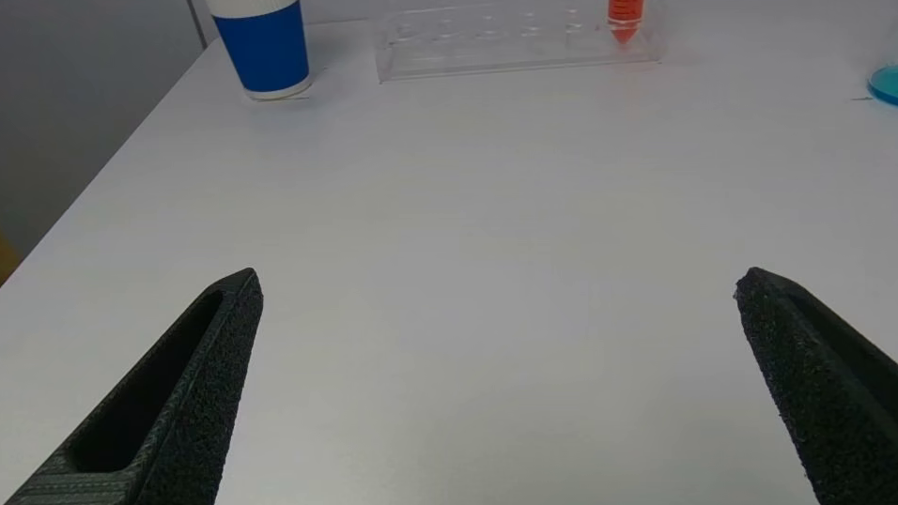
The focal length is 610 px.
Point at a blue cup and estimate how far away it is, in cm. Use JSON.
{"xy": [261, 29], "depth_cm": 48.4}
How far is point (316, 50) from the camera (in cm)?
61.9
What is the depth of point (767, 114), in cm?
43.1
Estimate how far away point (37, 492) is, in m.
0.071
